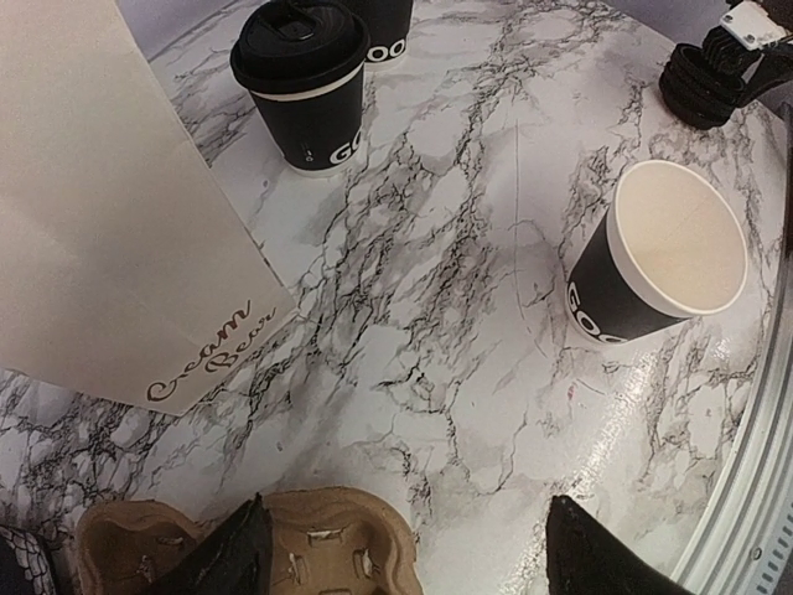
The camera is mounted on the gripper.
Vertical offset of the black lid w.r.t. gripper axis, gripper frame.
138 mm up
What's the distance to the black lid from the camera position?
204 mm
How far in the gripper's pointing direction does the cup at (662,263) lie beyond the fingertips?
158 mm
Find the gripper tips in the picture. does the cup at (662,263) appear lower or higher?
Higher
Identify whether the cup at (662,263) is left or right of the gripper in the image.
Right
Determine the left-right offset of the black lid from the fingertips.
62 mm left
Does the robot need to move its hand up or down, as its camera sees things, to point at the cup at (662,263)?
Up
